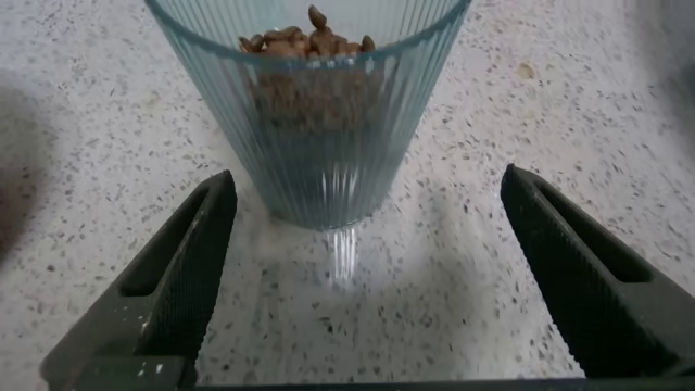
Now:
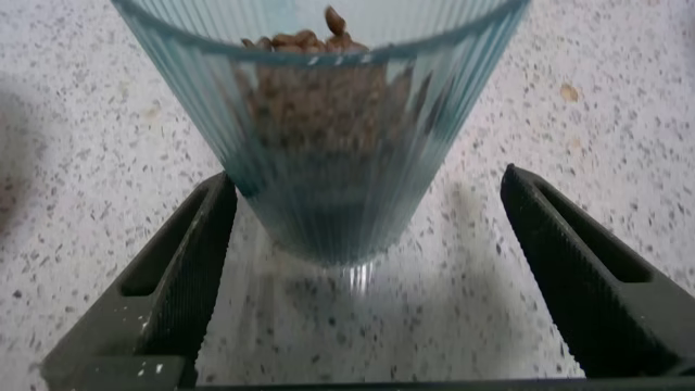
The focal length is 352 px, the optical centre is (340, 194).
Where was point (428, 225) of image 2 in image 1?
[405, 191]
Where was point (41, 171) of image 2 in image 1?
[55, 160]
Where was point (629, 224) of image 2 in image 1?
[573, 183]
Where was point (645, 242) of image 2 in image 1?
[587, 198]
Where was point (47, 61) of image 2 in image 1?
[44, 57]
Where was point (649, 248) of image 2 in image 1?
[589, 201]
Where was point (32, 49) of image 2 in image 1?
[27, 45]
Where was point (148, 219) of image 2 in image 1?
[159, 198]
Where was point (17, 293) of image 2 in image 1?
[51, 267]
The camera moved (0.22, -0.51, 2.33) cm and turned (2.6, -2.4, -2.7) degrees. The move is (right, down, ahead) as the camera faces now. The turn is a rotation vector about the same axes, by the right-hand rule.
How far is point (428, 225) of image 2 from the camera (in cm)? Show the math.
Match in image 1: (405, 191)
Lens distortion: small
Without the rotation = (405, 191) rotated by (-2.6, 2.4, 2.7) degrees = (420, 210)
Shift in y = 210 - 225 = -15 px
Pixels from centre = 210 - 194 = 16 px
Depth = (focal length * move down - pixels from centre * move ahead) / shift = (352 * (-0.51) - 16 * 2.33) / (-15) = (-179.52 - 37.28) / (-15) = -216.8 / (-15) = 14.5 cm
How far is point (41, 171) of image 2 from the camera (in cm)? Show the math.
Match in image 1: (55, 160)
Lens distortion: small
Without the rotation = (55, 160) rotated by (-2.6, 2.4, 2.7) degrees = (81, 164)
Shift in x = 81 - 41 = 40 px
Pixels from centre = 81 - 340 = -259 px
Depth = (focal length * move right - pixels from centre * move ahead) / shift = (352 * 0.22 - (-259) * 2.33) / 40 = (77.44 - (-603.47)) / 40 = 680.91 / 40 = 17.0 cm
